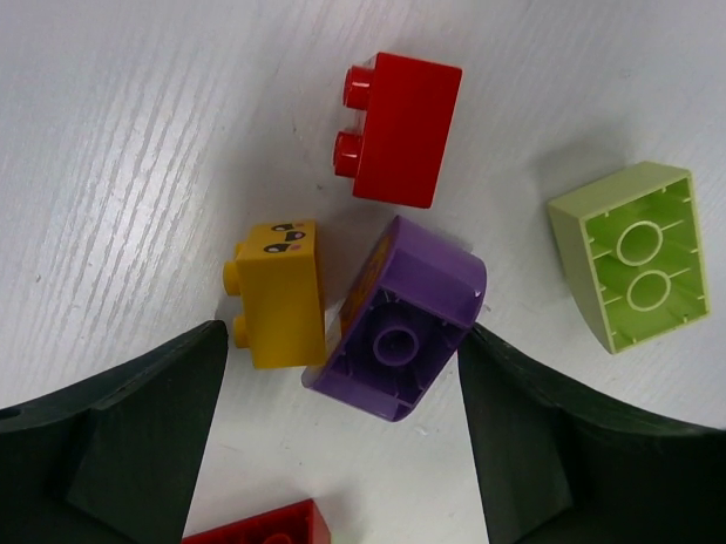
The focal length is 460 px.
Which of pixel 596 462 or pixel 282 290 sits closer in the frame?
pixel 596 462

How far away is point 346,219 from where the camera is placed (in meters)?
0.139

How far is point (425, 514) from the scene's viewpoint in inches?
7.38

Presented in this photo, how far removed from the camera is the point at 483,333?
130 mm

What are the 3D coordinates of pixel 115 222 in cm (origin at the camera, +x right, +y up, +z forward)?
(-7.3, 1.5, 13.3)

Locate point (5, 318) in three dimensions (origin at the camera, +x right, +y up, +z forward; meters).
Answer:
(-0.112, -0.014, 0.140)

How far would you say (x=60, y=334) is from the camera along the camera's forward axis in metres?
0.143

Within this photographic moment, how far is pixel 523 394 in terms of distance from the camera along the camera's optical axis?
0.088 m

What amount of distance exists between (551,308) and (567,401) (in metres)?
0.080

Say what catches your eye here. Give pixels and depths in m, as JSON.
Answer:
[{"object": "bench", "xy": [127, 131], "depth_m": 0.124}, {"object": "purple lego", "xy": [401, 325], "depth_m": 0.127}]

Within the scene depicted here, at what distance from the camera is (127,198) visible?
0.429ft

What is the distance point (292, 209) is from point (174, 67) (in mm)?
49

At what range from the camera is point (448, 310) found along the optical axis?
0.413ft

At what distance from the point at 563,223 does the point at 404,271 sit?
50 millimetres

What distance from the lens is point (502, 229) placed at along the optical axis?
14.5 centimetres

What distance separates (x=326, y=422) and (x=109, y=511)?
0.305 feet

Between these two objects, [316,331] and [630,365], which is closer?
[316,331]

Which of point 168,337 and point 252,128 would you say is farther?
point 168,337
